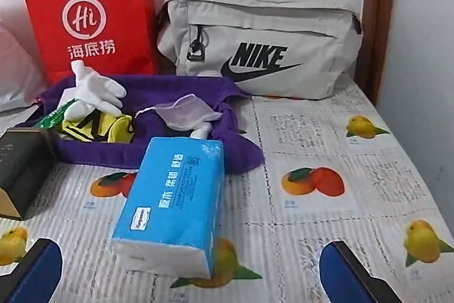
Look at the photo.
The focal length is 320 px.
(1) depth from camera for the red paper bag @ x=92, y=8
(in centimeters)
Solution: roughly 52.6 cm
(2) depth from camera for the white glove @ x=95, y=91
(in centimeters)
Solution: roughly 48.7 cm
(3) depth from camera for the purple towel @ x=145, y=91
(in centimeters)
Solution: roughly 59.3 cm
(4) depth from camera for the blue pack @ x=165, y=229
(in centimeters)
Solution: roughly 28.4 cm
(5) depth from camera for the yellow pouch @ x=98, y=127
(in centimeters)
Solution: roughly 47.7 cm
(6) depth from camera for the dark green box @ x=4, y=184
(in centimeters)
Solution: roughly 34.1 cm
